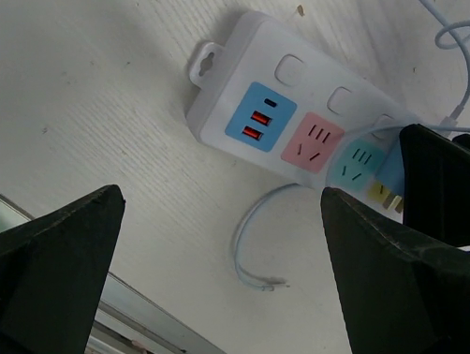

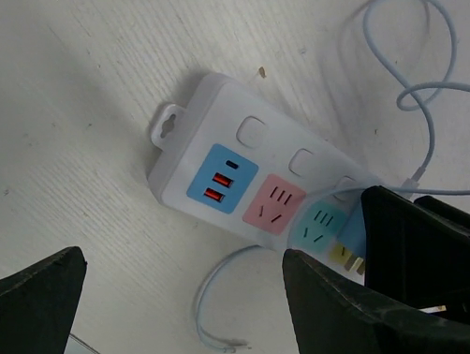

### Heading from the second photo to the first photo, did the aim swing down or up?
down

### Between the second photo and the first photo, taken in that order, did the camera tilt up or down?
down

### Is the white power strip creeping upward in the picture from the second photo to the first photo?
yes

